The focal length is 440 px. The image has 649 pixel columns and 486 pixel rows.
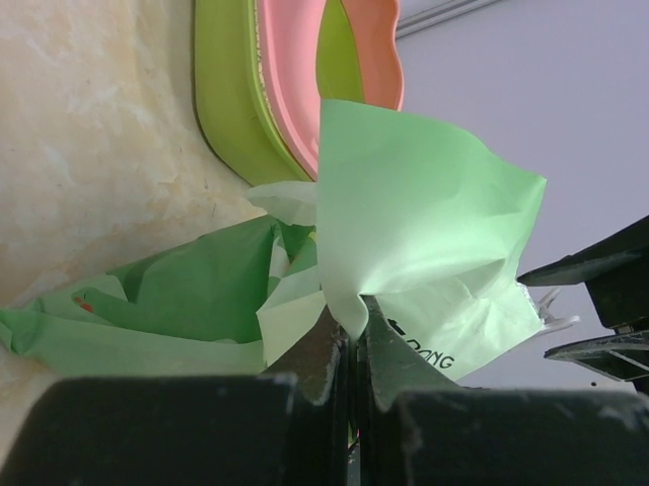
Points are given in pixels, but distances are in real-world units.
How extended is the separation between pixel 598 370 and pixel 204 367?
0.255 metres

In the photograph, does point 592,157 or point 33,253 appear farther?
point 592,157

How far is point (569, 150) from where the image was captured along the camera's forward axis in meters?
0.856

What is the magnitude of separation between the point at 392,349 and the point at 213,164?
1.138ft

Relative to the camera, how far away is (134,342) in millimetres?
212

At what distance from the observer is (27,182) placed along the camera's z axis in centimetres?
24.9

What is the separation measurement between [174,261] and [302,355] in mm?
164

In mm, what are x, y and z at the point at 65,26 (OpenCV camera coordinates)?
(-167, -140, 293)

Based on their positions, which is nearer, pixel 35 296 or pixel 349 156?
pixel 349 156

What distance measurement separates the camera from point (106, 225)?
0.949 ft

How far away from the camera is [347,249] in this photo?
0.111 meters

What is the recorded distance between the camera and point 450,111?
95.3cm

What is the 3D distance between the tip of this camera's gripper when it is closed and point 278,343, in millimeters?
34

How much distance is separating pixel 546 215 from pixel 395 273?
878 mm

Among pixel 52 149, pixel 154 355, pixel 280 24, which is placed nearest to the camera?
pixel 154 355

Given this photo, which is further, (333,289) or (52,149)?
(52,149)

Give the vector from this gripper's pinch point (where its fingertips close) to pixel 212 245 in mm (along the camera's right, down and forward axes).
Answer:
(-70, -18, 92)

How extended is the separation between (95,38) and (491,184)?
30.4cm

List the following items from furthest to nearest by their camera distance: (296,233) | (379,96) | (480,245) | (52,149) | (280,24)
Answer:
(379,96) → (280,24) → (52,149) → (296,233) → (480,245)

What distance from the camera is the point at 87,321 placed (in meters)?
0.221

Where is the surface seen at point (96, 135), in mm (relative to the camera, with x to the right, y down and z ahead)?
(-149, -71, 297)

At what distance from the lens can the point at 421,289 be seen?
0.137 metres

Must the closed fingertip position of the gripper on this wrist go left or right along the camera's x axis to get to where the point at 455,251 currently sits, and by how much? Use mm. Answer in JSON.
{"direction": "right", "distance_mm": 30}

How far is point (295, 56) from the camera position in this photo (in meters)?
0.355

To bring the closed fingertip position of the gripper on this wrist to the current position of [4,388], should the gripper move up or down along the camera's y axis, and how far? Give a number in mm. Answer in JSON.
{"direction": "down", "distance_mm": 50}

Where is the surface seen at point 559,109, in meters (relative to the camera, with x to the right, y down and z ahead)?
(0.482, -0.274, 0.863)

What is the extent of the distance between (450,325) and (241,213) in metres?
0.316
